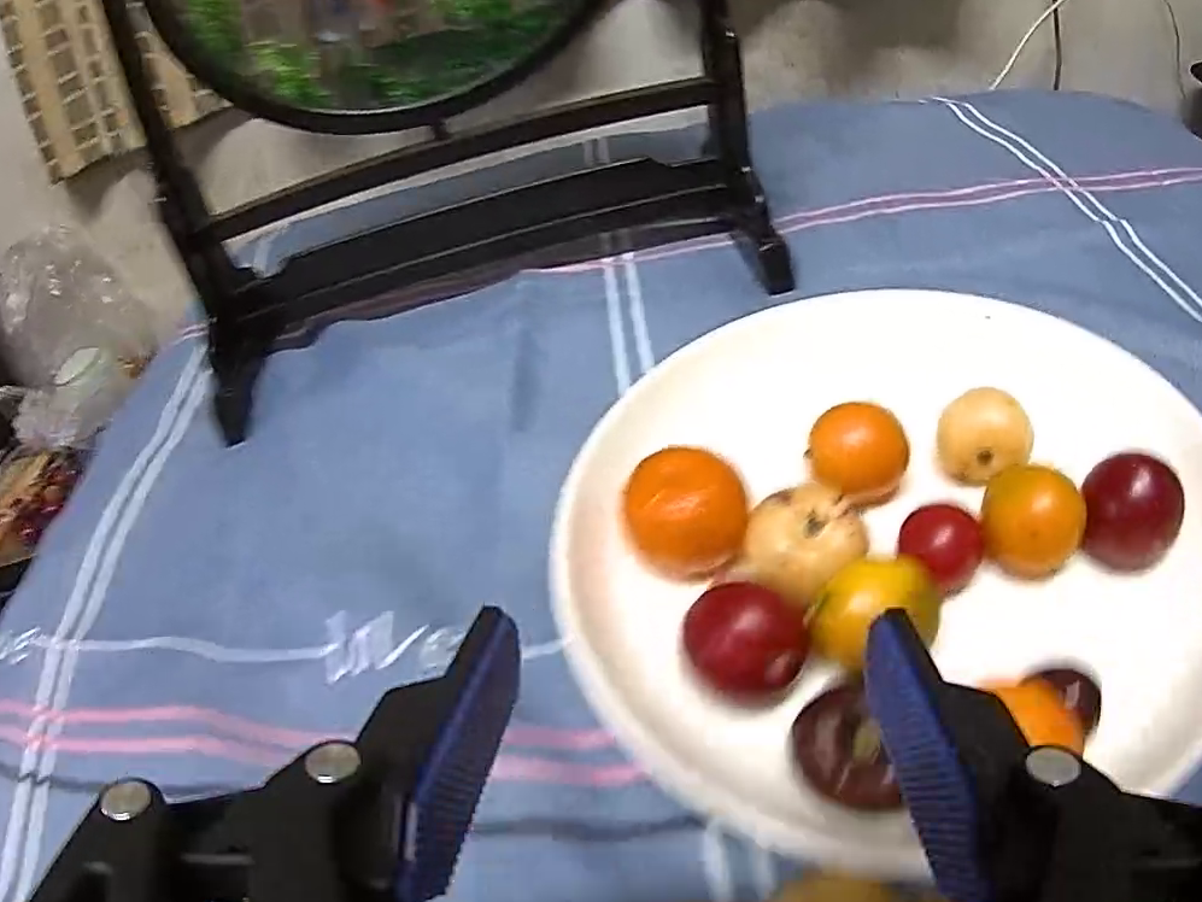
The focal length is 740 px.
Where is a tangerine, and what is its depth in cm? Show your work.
Location: (684, 499)
Endpoints: (685, 446), (685, 577)
Size in pixels = 577 - 446 = 131 px
True size ≈ 4.4 cm
Depth = focal length × true size / size in pixels = 740 × 4.4 / 131 = 24.9 cm
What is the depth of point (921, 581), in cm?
21.1
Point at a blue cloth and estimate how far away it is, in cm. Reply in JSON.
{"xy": [215, 609], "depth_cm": 27.6}
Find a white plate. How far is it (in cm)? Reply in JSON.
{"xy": [1172, 642], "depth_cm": 20.5}
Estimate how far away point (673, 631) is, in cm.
24.1
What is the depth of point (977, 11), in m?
0.949
